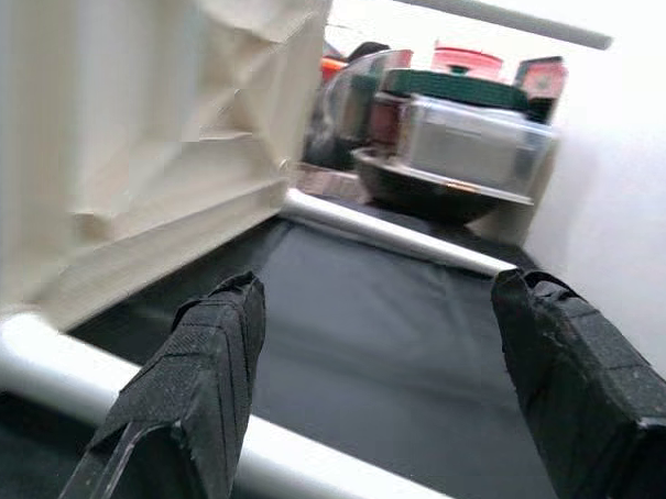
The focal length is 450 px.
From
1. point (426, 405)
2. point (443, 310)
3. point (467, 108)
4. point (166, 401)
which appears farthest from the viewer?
point (467, 108)

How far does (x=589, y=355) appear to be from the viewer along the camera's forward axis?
0.223 feet

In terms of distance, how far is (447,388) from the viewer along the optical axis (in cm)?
39.4

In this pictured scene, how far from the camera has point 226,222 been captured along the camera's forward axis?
0.553m

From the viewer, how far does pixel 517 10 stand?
58.4 centimetres

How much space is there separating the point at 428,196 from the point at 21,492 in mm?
792

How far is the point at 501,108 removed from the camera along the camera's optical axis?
0.874 meters

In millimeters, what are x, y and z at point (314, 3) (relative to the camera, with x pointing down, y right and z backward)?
(-315, -24, -567)

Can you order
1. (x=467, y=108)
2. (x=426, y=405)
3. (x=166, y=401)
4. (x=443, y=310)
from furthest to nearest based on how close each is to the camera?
(x=467, y=108) → (x=443, y=310) → (x=426, y=405) → (x=166, y=401)

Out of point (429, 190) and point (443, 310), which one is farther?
point (429, 190)

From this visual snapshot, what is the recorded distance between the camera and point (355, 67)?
122.6cm

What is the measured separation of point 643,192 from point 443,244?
0.887 ft

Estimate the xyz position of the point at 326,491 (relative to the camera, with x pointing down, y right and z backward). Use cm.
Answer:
(12.3, -0.3, -22.8)

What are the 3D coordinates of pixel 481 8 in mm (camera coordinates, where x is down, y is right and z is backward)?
(-325, 200, -591)

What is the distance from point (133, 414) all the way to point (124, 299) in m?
0.370

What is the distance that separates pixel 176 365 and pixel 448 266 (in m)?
0.652

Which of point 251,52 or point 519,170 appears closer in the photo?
point 251,52

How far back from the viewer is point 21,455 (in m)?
0.246

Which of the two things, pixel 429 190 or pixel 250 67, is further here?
pixel 429 190

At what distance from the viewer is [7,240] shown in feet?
0.847

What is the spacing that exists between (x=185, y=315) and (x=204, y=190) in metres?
0.410

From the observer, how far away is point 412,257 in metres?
0.689

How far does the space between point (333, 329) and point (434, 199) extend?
53.2 cm
